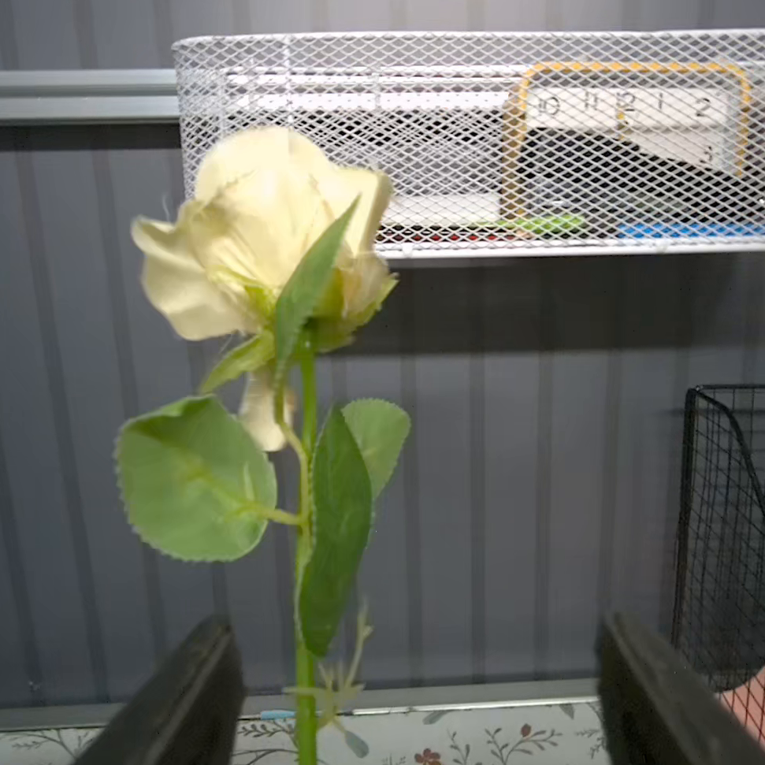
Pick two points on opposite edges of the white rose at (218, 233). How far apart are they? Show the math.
Actual size ≈ 8.0 cm
Opposite edges: (132, 234), (376, 232)
Size in pixels = √((376 − 132)² + (234 − 232)²) = 244 px
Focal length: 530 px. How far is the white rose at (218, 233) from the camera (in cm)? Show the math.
Depth = focal length × actual size / size in pixels = 530 × 8.0 / 244 = 17.4 cm
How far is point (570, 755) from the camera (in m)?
0.39
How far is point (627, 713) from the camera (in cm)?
8.3
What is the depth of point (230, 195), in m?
0.17
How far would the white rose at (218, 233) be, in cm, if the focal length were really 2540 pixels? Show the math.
Depth = focal length × actual size / size in pixels = 2540 × 8.0 / 244 = 83.3 cm
